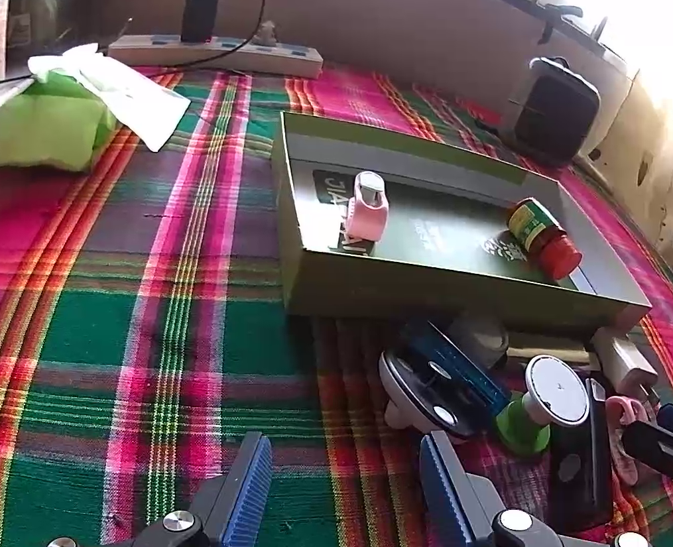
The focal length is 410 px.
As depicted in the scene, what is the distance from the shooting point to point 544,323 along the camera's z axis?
0.666 ft

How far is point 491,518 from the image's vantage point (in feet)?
0.228

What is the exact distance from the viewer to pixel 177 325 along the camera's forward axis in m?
0.155

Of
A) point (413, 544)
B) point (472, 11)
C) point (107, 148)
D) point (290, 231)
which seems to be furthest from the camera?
point (472, 11)

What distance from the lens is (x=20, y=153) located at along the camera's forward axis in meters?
0.185

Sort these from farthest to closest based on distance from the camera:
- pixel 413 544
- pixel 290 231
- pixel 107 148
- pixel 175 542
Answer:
pixel 107 148, pixel 290 231, pixel 413 544, pixel 175 542

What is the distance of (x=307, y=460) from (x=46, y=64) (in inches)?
10.17

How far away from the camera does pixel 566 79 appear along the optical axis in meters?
0.410

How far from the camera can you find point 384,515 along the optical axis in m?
0.119

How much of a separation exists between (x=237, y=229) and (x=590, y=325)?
0.688 feet

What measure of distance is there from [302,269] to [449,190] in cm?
19.3

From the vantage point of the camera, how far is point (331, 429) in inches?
5.49

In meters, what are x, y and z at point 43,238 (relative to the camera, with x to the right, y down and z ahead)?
(-0.149, -0.024, 0.170)

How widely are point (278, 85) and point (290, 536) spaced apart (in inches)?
16.20

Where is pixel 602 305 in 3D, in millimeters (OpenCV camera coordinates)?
(154, 13, 200)

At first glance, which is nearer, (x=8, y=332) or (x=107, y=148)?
(x=8, y=332)

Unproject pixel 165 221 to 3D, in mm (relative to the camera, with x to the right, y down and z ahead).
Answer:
(-89, -30, 200)

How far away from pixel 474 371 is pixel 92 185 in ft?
0.743

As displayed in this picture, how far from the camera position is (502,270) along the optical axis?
24.4cm

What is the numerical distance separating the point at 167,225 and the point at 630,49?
871 mm

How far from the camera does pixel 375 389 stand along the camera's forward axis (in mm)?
157

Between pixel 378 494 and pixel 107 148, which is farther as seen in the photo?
pixel 107 148

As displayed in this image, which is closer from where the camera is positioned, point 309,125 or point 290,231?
point 290,231
